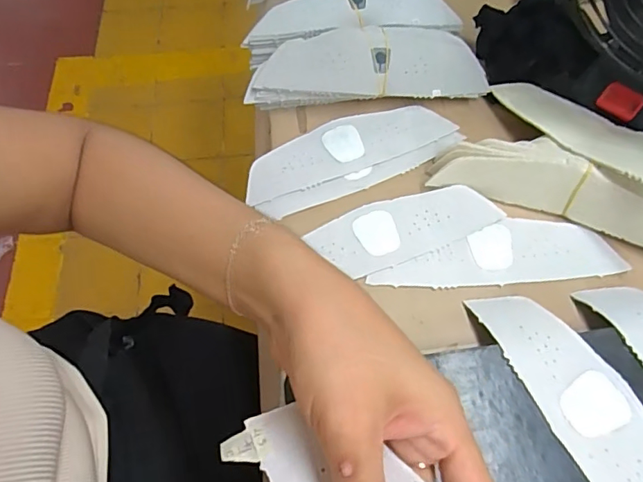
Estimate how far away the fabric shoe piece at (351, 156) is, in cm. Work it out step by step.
Edge pixels: (245, 197), (453, 123)
True size ≈ 20.0 cm
Apparent size = √((453 - 245)² + (197 - 123)²) = 221 px
Focal length ≈ 490 px
Distance from the camera = focal length · true size / apparent size = 490 · 20.0 / 221 = 44.3 cm
